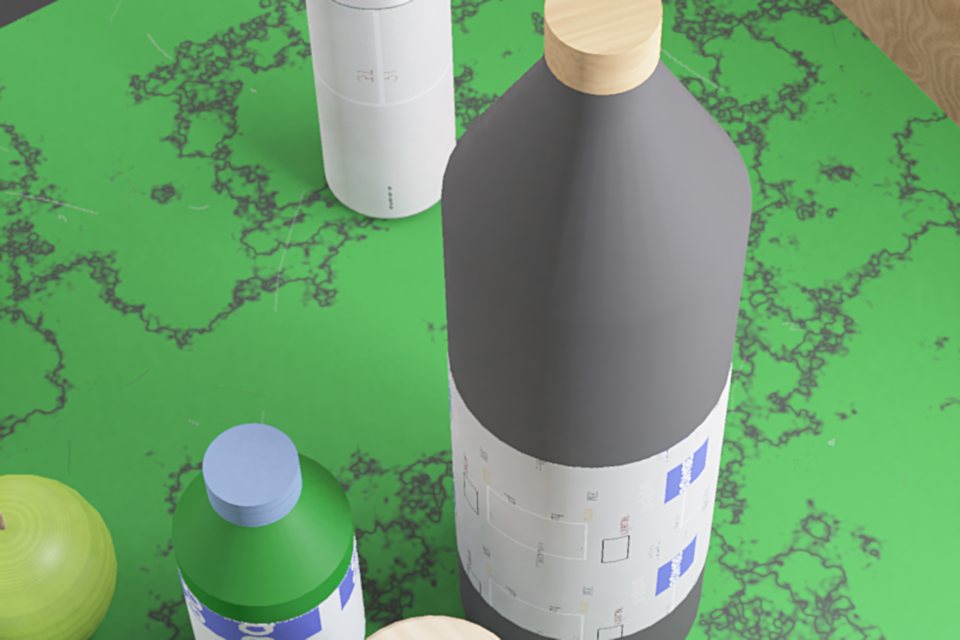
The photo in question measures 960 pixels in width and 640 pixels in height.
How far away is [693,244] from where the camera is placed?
0.66 metres

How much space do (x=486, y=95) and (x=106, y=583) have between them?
28.2cm

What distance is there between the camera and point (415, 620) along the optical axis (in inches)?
29.70

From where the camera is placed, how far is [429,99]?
2.986 ft

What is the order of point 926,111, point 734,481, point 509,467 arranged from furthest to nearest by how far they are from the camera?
1. point 926,111
2. point 734,481
3. point 509,467

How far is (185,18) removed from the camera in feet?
3.37

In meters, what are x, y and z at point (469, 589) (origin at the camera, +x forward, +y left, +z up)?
(0.838, 0.004, -0.094)

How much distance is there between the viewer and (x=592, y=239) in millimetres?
644

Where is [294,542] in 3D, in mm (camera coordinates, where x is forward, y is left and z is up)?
(765, 59, -71)

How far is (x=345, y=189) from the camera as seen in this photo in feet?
3.13

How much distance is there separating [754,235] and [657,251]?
31.6 cm

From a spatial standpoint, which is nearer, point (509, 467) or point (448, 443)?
point (509, 467)

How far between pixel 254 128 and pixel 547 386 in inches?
13.42

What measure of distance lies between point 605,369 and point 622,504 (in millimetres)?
78

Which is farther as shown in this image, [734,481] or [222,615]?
[734,481]

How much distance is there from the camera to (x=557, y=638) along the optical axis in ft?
2.68

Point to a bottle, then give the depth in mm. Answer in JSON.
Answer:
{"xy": [590, 335], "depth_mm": 661}

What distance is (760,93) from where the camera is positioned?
100.0cm
